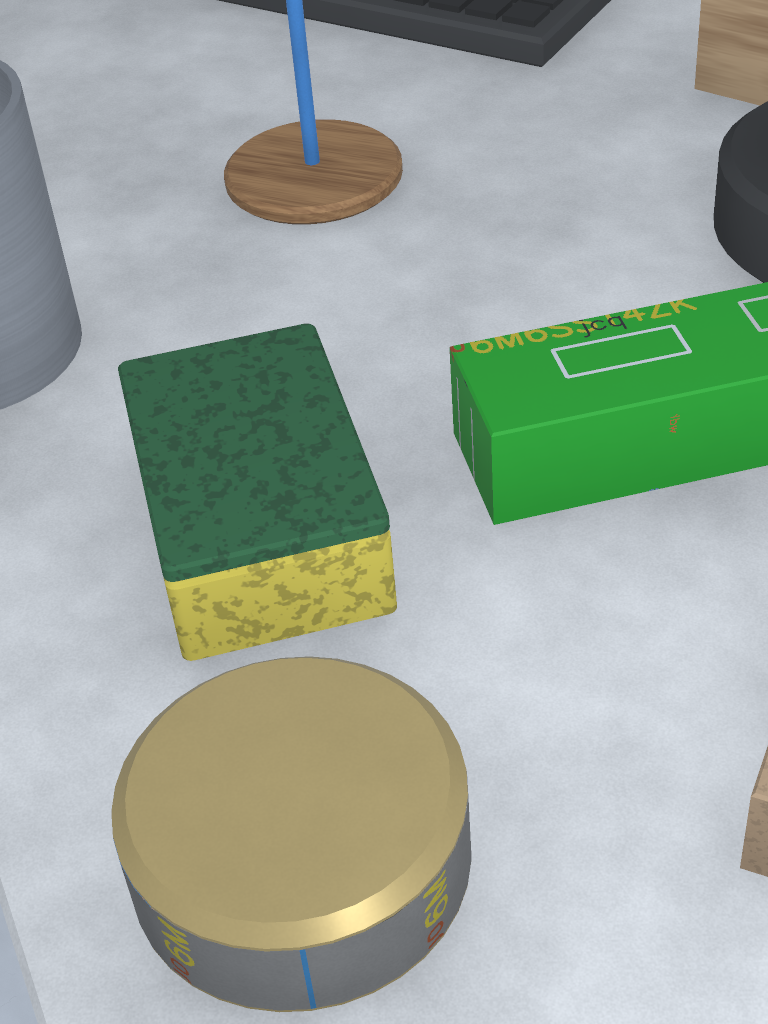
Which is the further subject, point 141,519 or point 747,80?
point 747,80

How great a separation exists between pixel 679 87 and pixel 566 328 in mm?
234

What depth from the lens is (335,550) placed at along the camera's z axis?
42.5cm

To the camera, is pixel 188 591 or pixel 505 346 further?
pixel 505 346

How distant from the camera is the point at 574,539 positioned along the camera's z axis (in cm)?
46.7

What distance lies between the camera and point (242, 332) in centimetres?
55.7

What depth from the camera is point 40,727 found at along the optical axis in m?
0.427

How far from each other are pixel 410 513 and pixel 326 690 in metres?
0.109

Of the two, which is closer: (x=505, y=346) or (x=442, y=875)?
(x=442, y=875)

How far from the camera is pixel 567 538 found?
467mm

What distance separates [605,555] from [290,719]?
0.128m

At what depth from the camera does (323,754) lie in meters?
0.369

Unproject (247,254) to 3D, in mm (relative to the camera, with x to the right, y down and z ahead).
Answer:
(-53, -99, 594)

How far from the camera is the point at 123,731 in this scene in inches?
16.67

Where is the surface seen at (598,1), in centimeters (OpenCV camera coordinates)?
(10.0, -23.8, 71.6)

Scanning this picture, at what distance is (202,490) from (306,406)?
0.148 feet

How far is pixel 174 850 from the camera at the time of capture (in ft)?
1.152
